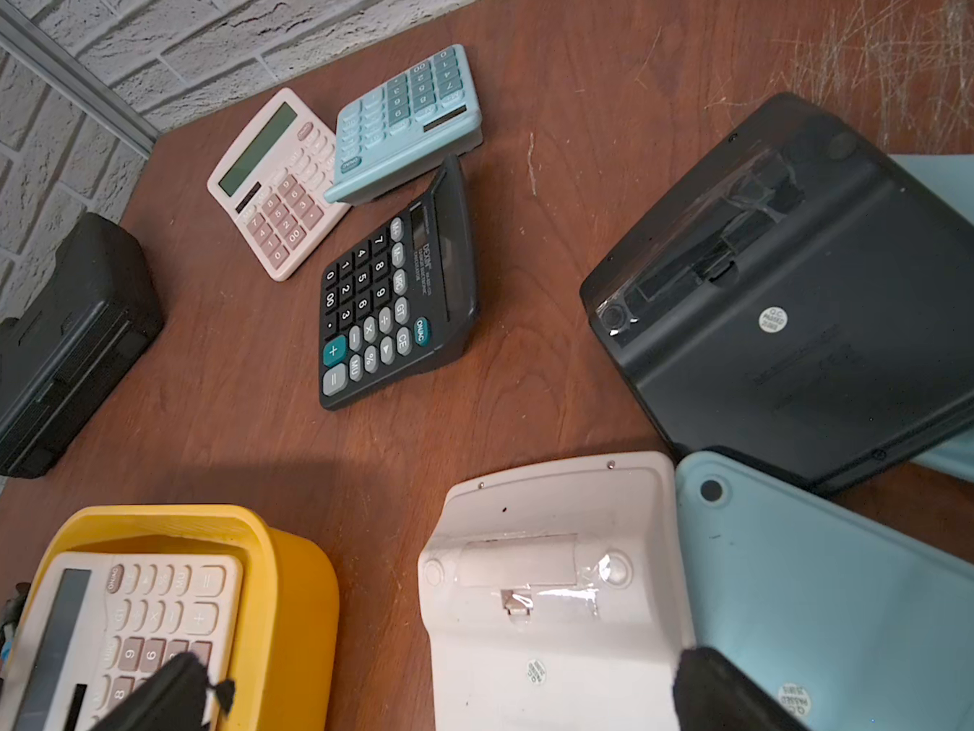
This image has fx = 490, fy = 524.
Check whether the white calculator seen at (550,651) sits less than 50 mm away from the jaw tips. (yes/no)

no

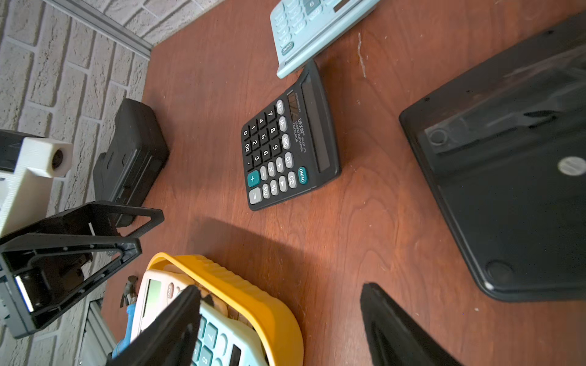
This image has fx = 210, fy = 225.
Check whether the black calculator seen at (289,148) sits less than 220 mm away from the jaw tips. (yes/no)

yes

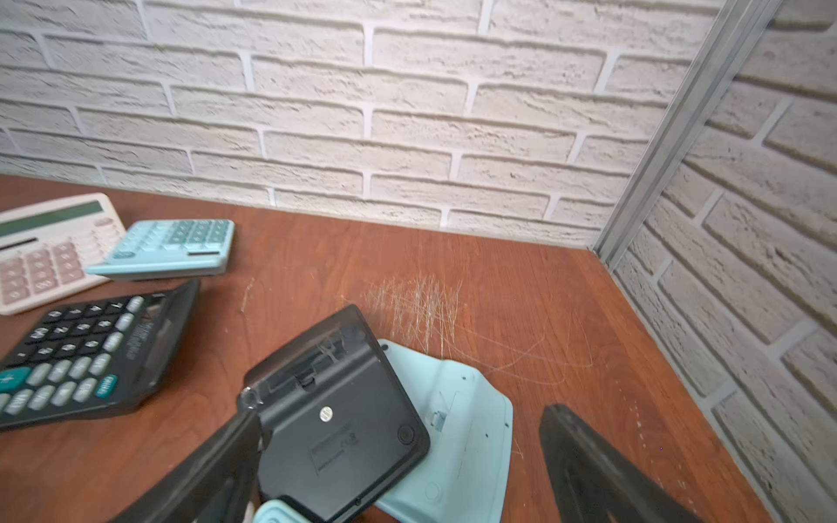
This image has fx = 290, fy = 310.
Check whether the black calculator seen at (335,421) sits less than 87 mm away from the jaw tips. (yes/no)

no

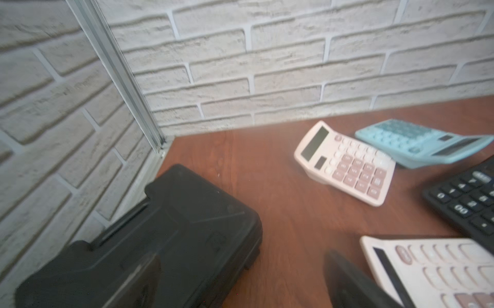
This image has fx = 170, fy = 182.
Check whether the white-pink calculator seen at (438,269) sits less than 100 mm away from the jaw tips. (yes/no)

no

